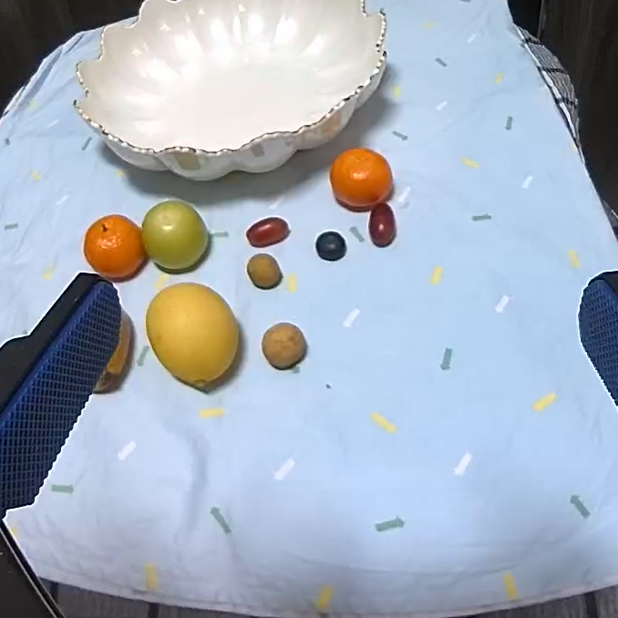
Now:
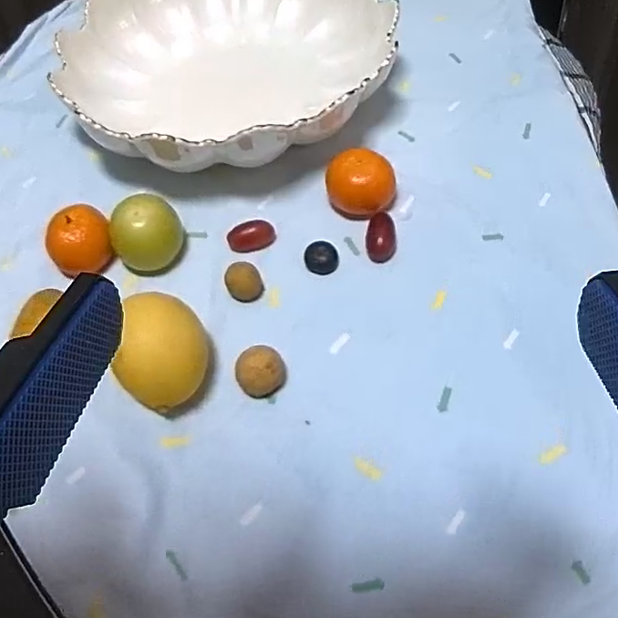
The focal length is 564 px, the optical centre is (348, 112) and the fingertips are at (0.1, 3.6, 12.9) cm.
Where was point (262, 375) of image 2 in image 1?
[286, 347]
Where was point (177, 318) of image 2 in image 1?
[210, 304]
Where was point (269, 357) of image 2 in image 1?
[291, 332]
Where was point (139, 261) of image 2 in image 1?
[170, 260]
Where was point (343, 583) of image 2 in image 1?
[367, 524]
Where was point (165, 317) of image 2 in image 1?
[200, 303]
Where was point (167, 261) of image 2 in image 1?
[194, 258]
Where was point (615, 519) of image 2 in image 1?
[608, 458]
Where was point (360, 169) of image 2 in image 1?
[360, 166]
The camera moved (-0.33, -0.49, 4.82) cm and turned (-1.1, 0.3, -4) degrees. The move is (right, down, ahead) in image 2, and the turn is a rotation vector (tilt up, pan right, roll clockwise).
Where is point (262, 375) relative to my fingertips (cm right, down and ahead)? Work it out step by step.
Match in image 1: (286, 347)
Lens distortion: too large to triangulate
Depth by eye ≈ 26.1 cm
Right of the camera ≈ -4.4 cm
Down from the camera ≈ 13.4 cm
Offset = (right, down, depth) − fingertips = (-4.4, 13.4, 26.1) − (0.1, 3.6, 12.9) = (-4.5, 9.8, 13.2) cm
Would the fingertips close on that exact spot? no
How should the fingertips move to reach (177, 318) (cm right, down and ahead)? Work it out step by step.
Match in image 1: (210, 304)
Lens distortion: too large to triangulate
Depth by eye ≈ 26.0 cm
Right of the camera ≈ -8.6 cm
Down from the camera ≈ 10.4 cm
Offset = (right, down, depth) − fingertips = (-8.6, 10.4, 26.0) − (0.1, 3.6, 12.9) = (-8.7, 6.8, 13.1) cm
Would the fingertips close on that exact spot? no
